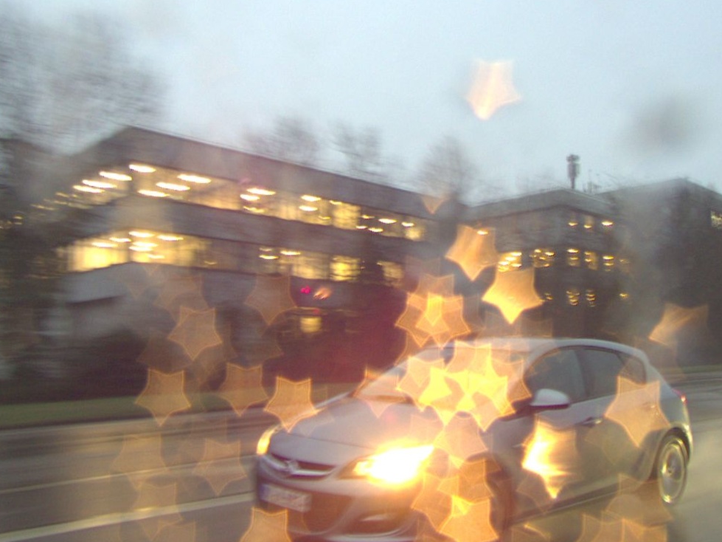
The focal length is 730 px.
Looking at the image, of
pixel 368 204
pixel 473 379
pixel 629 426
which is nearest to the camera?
pixel 629 426

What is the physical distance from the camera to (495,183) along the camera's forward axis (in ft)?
115

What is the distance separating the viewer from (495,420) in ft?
16.1

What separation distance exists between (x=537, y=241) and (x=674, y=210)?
11829 millimetres

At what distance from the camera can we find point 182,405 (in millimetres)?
14538

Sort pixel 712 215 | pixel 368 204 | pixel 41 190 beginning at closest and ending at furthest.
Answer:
pixel 41 190, pixel 368 204, pixel 712 215

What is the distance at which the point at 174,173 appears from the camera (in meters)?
22.2

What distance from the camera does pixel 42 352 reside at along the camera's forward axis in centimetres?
1912

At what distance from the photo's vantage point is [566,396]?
210 inches

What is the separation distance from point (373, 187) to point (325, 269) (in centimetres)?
377

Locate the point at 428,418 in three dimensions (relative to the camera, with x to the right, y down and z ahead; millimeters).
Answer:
(458, 976, 5013)

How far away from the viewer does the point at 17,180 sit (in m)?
21.9

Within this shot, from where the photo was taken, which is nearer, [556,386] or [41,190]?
[556,386]

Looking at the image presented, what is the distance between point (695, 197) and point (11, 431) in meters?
44.1

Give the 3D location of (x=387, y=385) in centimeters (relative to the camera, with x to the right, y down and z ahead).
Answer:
(22, 94, 623)

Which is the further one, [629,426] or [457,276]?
[457,276]

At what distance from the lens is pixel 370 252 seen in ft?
108

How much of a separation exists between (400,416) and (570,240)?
30.5 m

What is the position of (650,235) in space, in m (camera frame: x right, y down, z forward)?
(15.05, -1.68, 39.15)

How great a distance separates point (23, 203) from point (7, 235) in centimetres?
130

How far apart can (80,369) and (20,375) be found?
2722mm

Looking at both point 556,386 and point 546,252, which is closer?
point 556,386

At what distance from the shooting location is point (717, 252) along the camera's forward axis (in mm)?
47461
